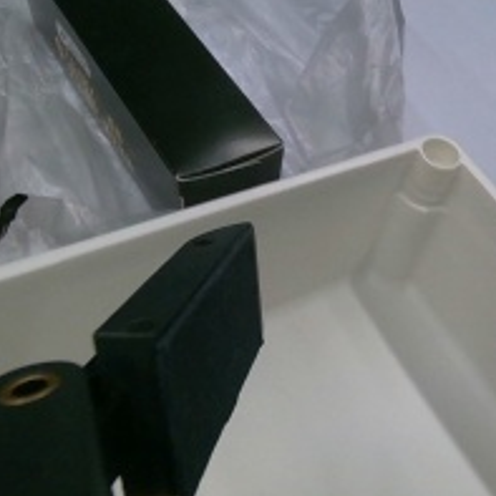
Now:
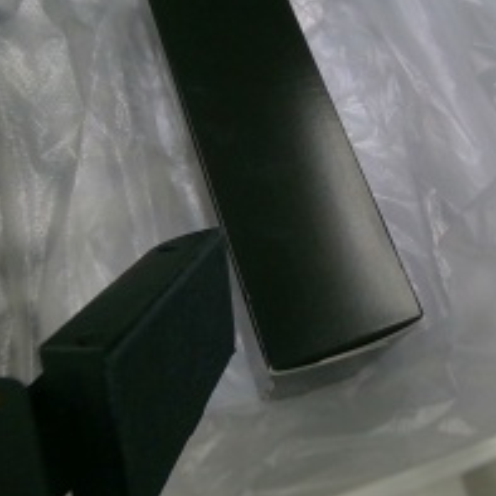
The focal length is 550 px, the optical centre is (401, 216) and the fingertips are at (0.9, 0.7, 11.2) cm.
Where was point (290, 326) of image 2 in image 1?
[186, 152]
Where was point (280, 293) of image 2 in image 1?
[177, 136]
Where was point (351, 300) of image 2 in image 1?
[228, 137]
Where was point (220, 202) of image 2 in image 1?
[122, 91]
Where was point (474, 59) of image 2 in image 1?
[303, 13]
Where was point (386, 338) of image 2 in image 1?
[259, 157]
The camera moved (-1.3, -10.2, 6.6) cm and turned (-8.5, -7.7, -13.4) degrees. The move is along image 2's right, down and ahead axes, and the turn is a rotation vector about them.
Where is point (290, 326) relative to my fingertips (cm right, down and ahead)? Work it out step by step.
Same point in image 1: (186, 152)
Lens distortion: small
With the camera's turn undone = (186, 152) rotated by (8.5, 7.7, 13.4) degrees = (291, 32)
Shift in y = 32 - 326 = -294 px
Pixels from centre = 32 - 216 = -184 px
Depth = (focal length * move down - pixels from centre * move ahead) / shift = (550 * (-10.2) - (-184) * 6.6) / (-294) = (-5610 - (-1214.4)) / (-294) = -4395.6 / (-294) = 15.0 cm
Right of the camera = (x - centre x) * depth / focal length = (290 - 401) * 15.0 / 550 = -3.0 cm
Down from the camera = (y - centre y) * depth / focal length = (326 - 216) * 15.0 / 550 = 3.0 cm
Offset = (right, down, depth) - fingertips = (-3.0, 3.0, 15.0) - (0.9, 0.7, 11.2) = (-3.9, 2.3, 3.8) cm
Would the fingertips close on that exact spot? no
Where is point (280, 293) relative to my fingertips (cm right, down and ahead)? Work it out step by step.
Same point in image 1: (177, 136)
Lens distortion: small
With the camera's turn undone = (177, 136) rotated by (8.5, 7.7, 13.4) degrees = (285, 14)
Shift in y = 14 - 293 = -279 px
Pixels from centre = 14 - 216 = -202 px
Depth = (focal length * move down - pixels from centre * move ahead) / shift = (550 * (-10.2) - (-202) * 6.6) / (-279) = (-5610 - (-1333.2)) / (-279) = -4276.8 / (-279) = 15.3 cm
Right of the camera = (x - centre x) * depth / focal length = (280 - 401) * 15.3 / 550 = -3.4 cm
Down from the camera = (y - centre y) * depth / focal length = (293 - 216) * 15.3 / 550 = 2.1 cm
Offset = (right, down, depth) - fingertips = (-3.4, 2.1, 15.3) - (0.9, 0.7, 11.2) = (-4.3, 1.4, 4.1) cm
Would the fingertips close on that exact spot? no
